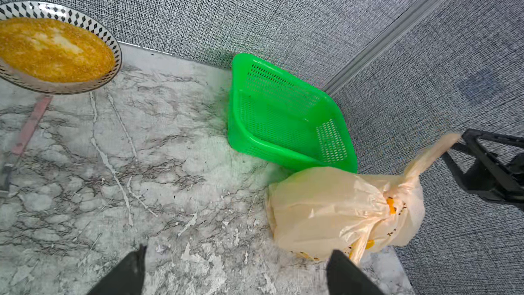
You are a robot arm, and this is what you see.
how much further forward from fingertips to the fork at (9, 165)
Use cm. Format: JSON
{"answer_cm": 19.3}

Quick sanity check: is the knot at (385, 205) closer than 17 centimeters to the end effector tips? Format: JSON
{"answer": false}

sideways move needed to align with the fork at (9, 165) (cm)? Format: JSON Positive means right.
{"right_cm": -30.7}

